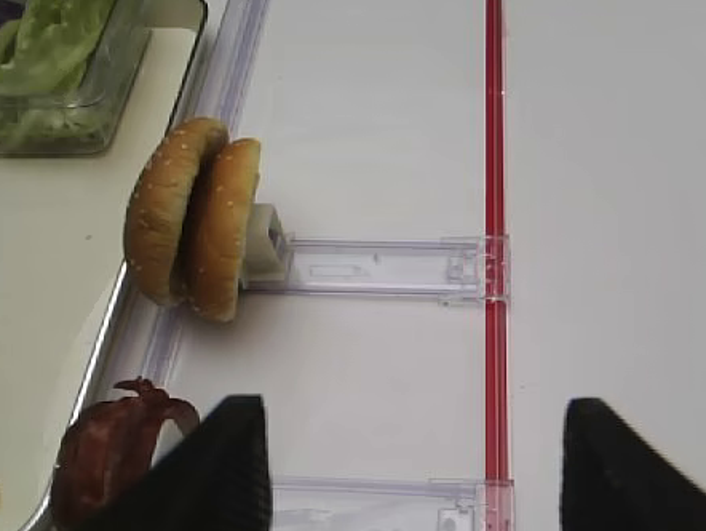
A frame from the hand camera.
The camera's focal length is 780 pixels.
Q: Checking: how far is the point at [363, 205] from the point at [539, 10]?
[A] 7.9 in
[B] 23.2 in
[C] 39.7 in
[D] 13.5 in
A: [A]
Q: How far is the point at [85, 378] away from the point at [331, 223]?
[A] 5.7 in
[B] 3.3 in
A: [A]
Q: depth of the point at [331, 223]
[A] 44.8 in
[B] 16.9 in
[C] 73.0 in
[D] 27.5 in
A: [B]
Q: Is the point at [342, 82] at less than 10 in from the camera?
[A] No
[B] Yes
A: [A]
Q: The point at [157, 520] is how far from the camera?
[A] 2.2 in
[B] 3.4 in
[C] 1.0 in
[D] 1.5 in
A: [B]
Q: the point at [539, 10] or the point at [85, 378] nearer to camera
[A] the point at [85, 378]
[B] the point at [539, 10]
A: [A]
